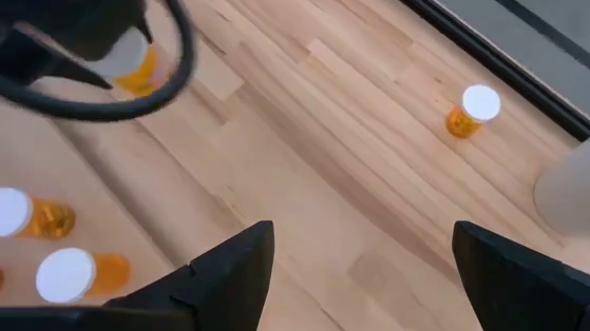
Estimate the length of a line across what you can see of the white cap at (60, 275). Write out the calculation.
Real size ≈ 4.7 cm
Endpoints: (36, 275), (95, 275)
Apparent size = 95 - 36 = 59 px
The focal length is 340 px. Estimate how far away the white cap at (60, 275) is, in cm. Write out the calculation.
Distance from the camera = focal length * real size / apparent size = 340 * 4.7 / 59 = 27.1 cm
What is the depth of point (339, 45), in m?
0.48
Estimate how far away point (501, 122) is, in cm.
46.1
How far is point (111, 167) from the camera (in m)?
0.43
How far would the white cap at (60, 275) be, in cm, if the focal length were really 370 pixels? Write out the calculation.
Distance from the camera = focal length * real size / apparent size = 370 * 4.7 / 59 = 29.5 cm
